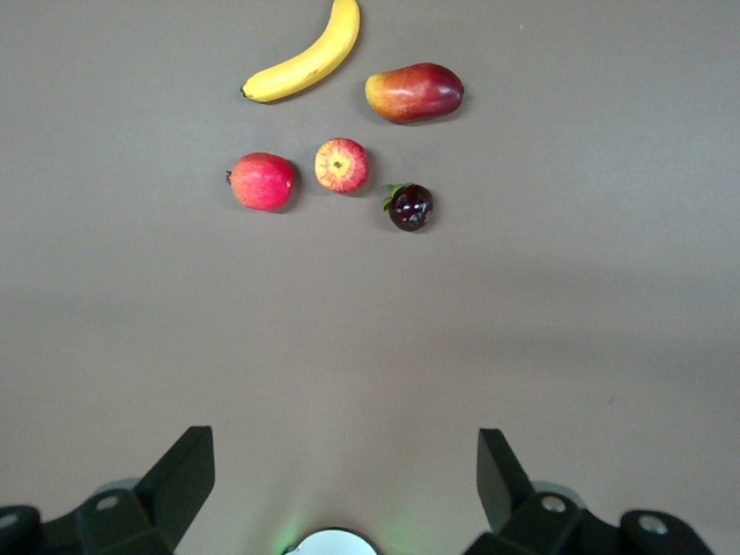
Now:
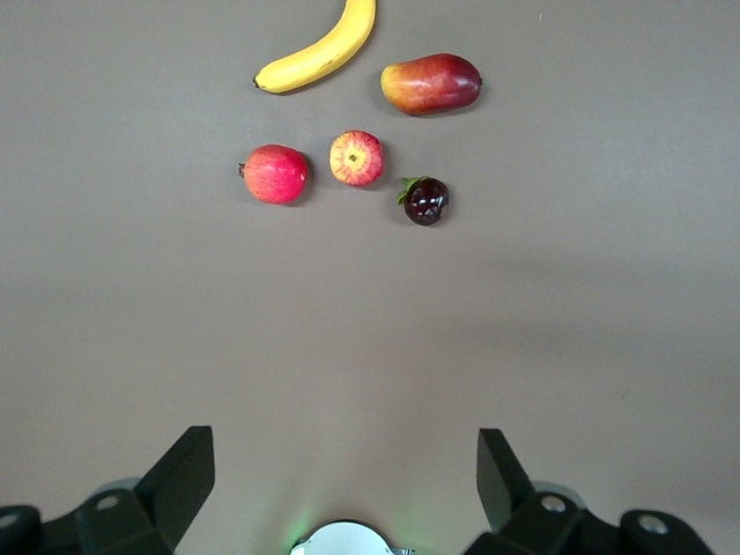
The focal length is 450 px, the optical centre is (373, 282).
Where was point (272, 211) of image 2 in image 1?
[259, 217]
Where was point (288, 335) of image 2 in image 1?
[276, 341]
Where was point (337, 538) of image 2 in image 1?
[325, 546]
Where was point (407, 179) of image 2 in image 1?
[392, 186]
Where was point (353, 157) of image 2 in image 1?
[337, 164]
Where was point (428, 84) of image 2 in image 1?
[411, 93]
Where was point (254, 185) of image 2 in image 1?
[241, 192]
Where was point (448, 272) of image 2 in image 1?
[433, 277]
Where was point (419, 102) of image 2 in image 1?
[402, 110]
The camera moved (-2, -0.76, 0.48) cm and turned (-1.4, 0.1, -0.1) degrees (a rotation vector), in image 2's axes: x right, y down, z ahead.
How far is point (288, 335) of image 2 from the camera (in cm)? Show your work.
In image 1: (276, 341)
Lens distortion: small
With the camera's turn undone = (276, 341) rotated by (1.4, -0.1, 0.1) degrees = (275, 330)
Disparity in x = 275 - 288 = -13 px
Pixels from centre = 275 - 373 = -98 px
Depth = (focal length · move right - pixels from centre · move ahead) / disparity = (450 · (-2) - (-98) · 0.48) / (-13) = (-900 - (-47.04)) / (-13) = -852.96 / (-13) = 65.6 cm
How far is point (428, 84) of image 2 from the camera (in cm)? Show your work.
In image 1: (411, 93)
Lens distortion: small
With the camera's turn undone = (411, 93) rotated by (1.4, -0.1, 0.1) degrees = (411, 80)
Disparity in x = 411 - 428 = -17 px
Pixels from centre = 411 - 373 = 38 px
Depth = (focal length · move right - pixels from centre · move ahead) / disparity = (450 · (-2) - 38 · 0.48) / (-17) = (-900 - 18.24) / (-17) = -918.24 / (-17) = 54.0 cm
